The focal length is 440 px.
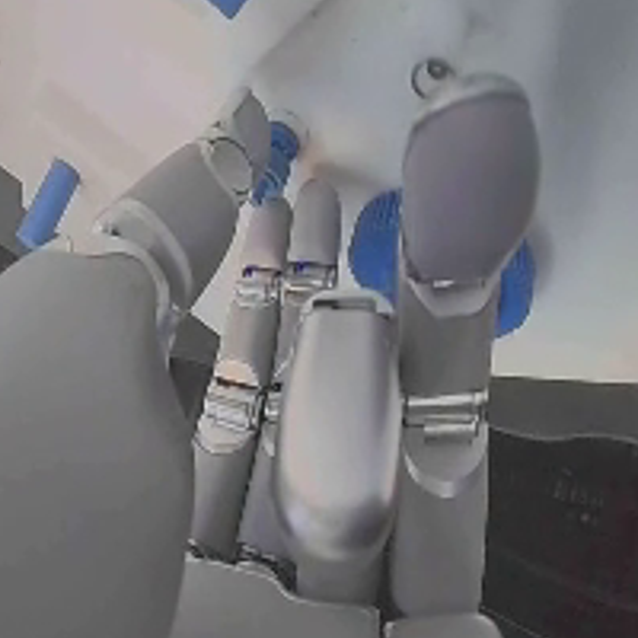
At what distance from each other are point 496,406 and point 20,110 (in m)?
0.277

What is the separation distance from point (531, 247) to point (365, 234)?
49 millimetres

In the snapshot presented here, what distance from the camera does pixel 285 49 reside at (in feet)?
0.328

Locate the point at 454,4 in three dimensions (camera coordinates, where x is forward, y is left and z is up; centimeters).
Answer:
(7.9, -3.0, 4.8)

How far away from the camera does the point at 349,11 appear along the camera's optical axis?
87 millimetres

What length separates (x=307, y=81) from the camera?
106mm

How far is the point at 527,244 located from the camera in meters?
0.124

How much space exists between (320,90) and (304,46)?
0.46 inches

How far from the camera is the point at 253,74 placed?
0.108 meters

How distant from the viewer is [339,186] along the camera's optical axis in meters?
0.136

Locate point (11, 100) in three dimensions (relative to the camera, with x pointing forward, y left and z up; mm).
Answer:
(164, 146, 91)

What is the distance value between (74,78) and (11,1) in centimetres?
3.4

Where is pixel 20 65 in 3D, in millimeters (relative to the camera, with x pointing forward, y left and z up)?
(137, 117, 88)

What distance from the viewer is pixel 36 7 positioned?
0.348ft

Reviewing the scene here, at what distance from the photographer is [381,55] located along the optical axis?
0.094 m

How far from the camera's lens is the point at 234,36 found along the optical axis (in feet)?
0.319

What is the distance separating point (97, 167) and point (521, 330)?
0.190m

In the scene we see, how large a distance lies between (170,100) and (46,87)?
0.069 meters
